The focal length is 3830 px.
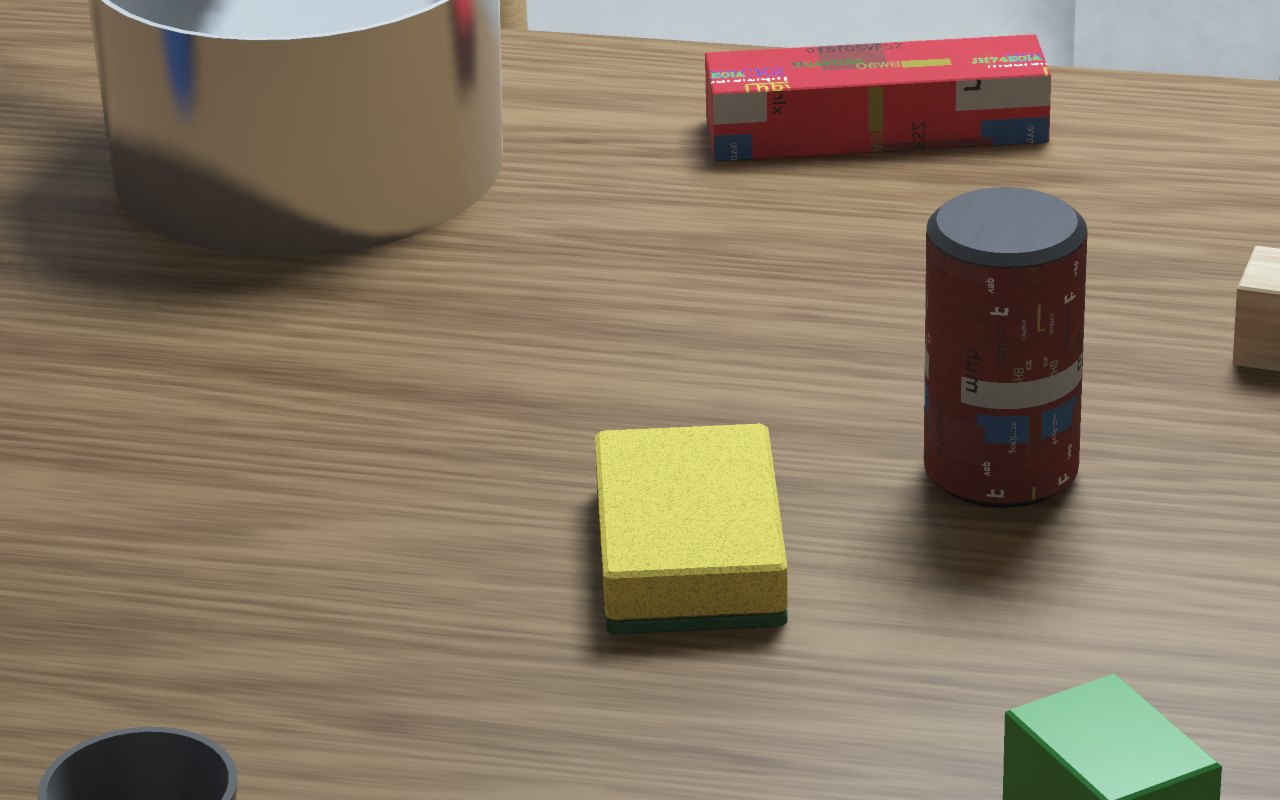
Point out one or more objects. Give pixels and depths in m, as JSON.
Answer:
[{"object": "sponge", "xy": [690, 529], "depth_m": 1.551}]

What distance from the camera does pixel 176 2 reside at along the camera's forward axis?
1.936m

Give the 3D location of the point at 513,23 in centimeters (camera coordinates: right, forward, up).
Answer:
(-8.8, 266.4, 26.2)

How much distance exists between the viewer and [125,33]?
5.894ft

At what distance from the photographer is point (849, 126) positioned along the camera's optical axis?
1.891 metres

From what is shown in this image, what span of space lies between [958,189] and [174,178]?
379 millimetres

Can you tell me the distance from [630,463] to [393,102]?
28.2cm

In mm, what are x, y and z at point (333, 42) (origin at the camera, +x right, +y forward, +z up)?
(-141, 1767, 165)

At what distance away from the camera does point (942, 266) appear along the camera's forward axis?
5.141ft

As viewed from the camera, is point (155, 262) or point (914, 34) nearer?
point (155, 262)

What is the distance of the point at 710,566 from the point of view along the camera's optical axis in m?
1.527

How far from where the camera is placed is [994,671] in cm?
151.1

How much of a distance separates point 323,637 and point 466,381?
208 mm

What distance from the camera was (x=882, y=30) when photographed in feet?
11.280

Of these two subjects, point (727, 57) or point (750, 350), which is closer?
point (750, 350)

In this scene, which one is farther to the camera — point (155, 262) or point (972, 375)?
point (155, 262)

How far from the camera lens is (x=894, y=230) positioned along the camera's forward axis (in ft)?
6.001

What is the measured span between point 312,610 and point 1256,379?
0.440 meters
